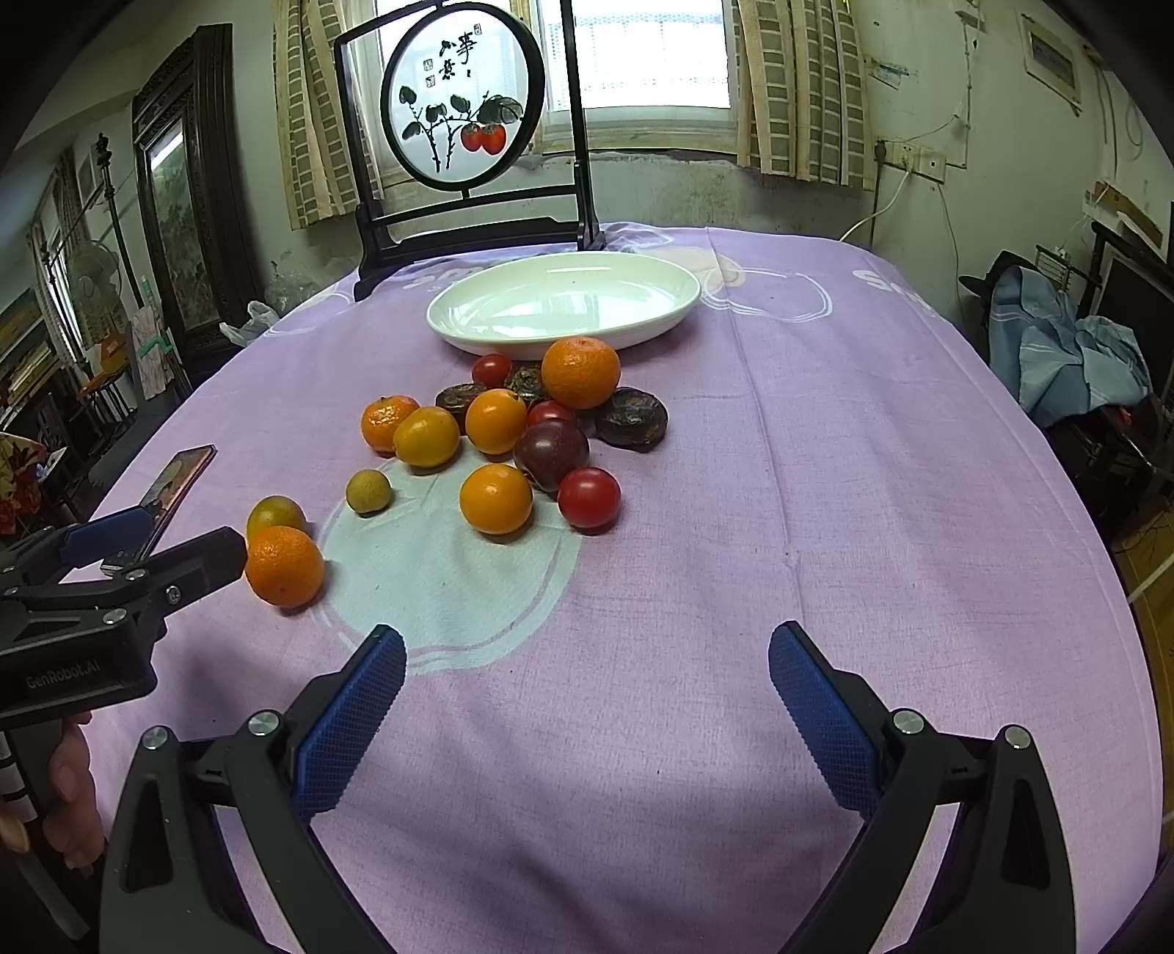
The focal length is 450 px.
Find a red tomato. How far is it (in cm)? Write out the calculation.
Position in the image: (588, 492)
Edge pixels: (558, 498), (620, 498)
Span in pixels = 620 - 558 = 62 px
Physical span ≈ 3.0 cm
Distance from the camera = focal length × physical span / span in pixels = 450 × 3.0 / 62 = 21.8 cm
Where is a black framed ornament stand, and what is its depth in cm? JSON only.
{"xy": [385, 256], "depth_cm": 59.0}
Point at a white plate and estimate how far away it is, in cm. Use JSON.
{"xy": [621, 299], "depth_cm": 42.1}
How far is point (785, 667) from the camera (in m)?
0.101
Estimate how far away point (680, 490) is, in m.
0.238
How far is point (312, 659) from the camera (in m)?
0.177
